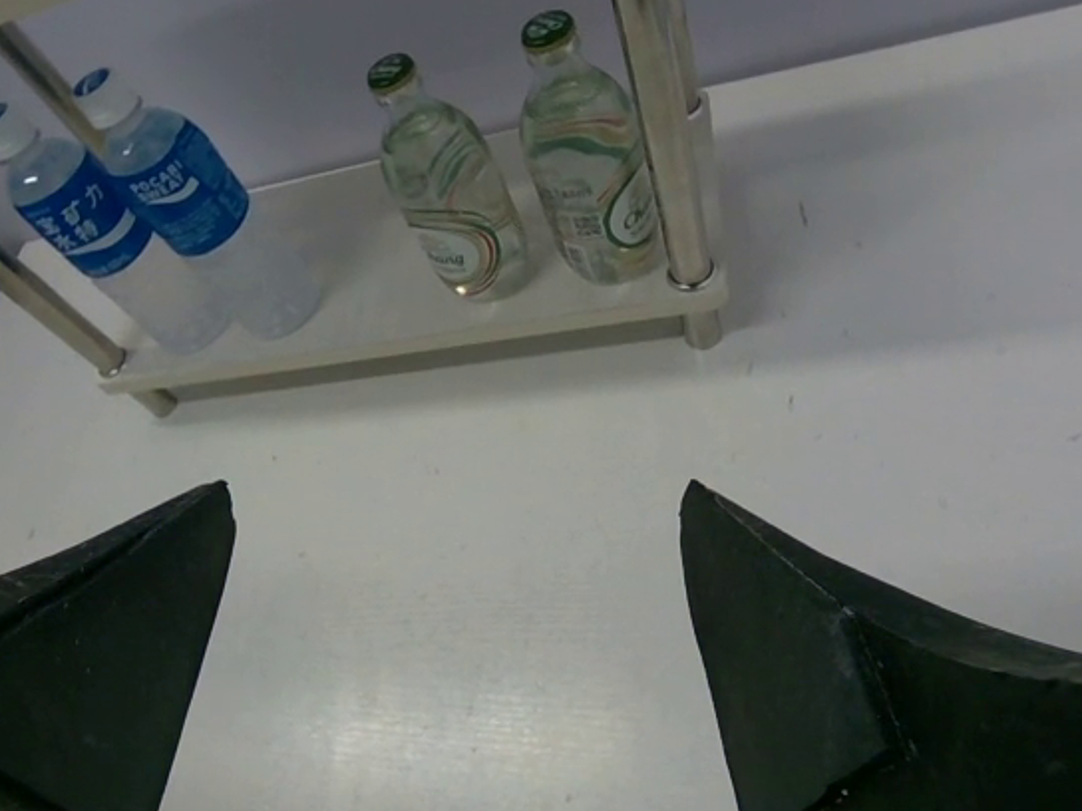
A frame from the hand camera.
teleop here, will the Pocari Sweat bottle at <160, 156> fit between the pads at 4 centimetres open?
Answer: no
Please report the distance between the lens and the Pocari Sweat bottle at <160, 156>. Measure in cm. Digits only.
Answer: 45.9
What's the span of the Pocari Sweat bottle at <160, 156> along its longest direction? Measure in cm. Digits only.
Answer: 20.8
